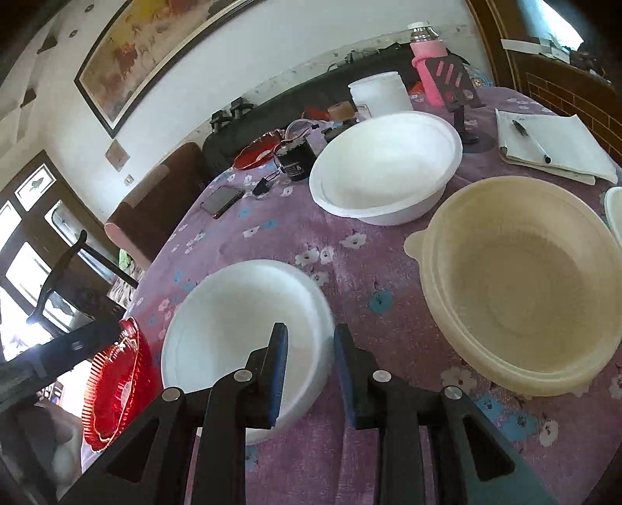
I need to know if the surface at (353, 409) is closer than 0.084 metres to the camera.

yes

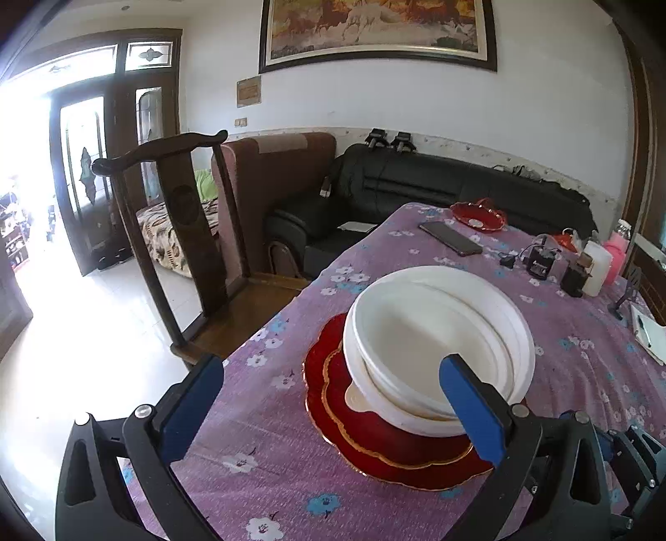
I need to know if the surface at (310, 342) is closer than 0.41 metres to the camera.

yes

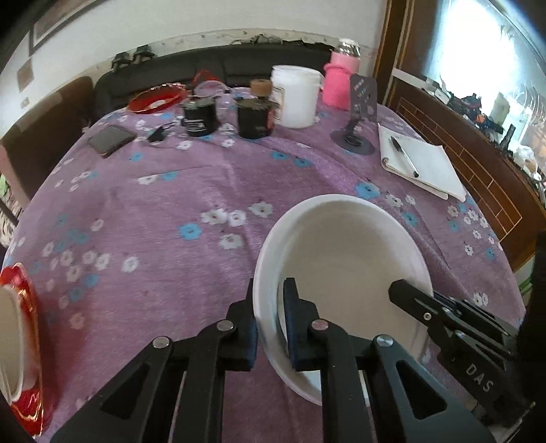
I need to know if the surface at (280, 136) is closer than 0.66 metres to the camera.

yes

